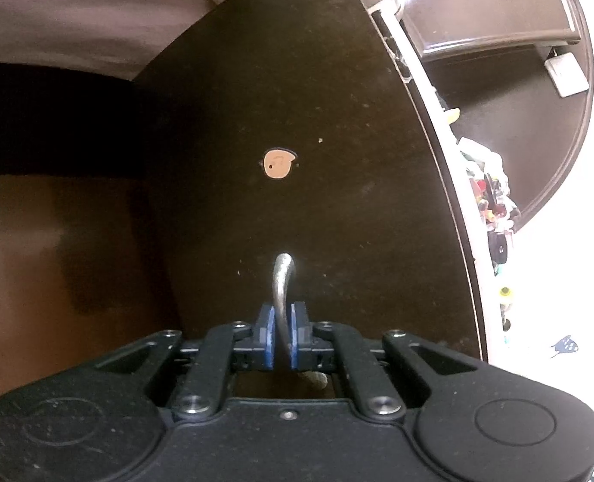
What depth does the camera see the surface at 508,225 at? Measure in inches. No need to be exact. Digits only.

13

From where this photo was taken, how far away is the surface at 459,5? Measure in inches. No need to be exact. Digits only.

13

How far does the camera sit from the surface at 223,351? Measure in inches. No need to be exact. Digits only.

3

Estimate how far from the lens the surface at 486,81 is. Measure in inches. No need to be exact. Digits only.

19

For this image, determine the depth of the surface at 158,26. Measure in inches. No need to be exact. Digits only.

9

Which object lies further away from the lens, the surface at 341,352 or the surface at 116,422?

surface at 341,352

Please compute the straight-line distance between the surface at 158,26 and the surface at 486,81. Measure in inches. No need to be exact. Digits only.

22

